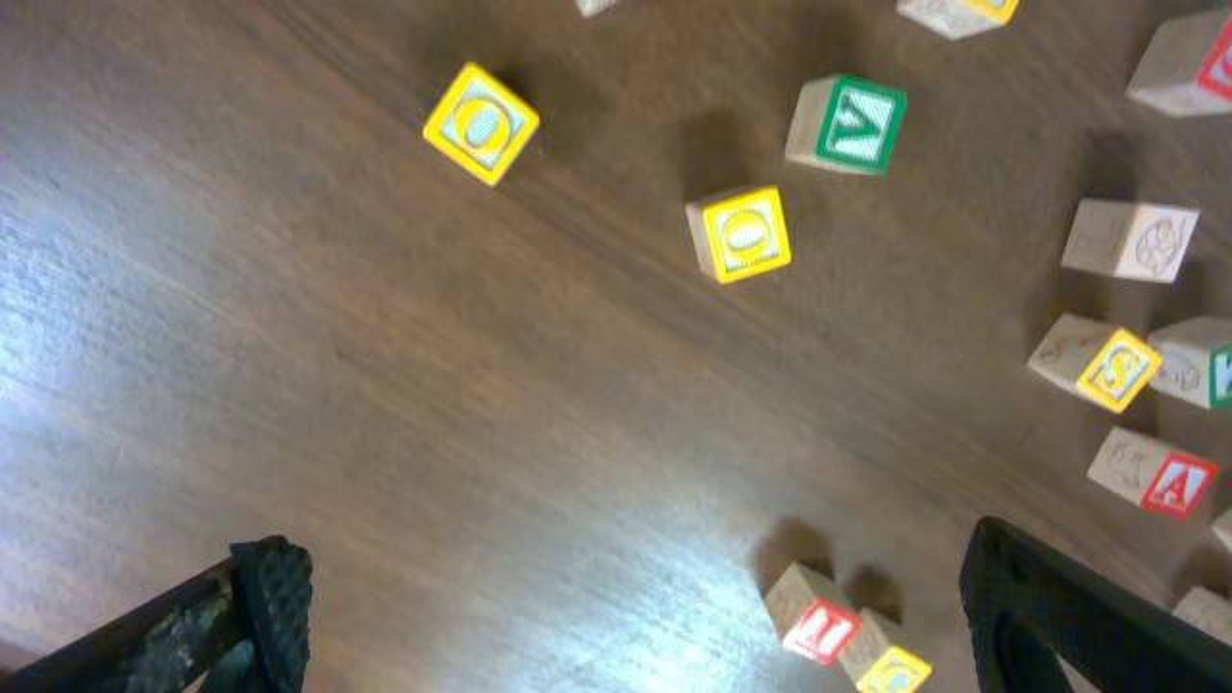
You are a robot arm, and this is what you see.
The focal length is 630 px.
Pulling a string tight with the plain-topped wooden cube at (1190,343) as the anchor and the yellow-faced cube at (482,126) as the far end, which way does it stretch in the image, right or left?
left
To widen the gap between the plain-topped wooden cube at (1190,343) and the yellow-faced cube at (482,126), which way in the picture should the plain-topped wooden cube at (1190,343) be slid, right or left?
right
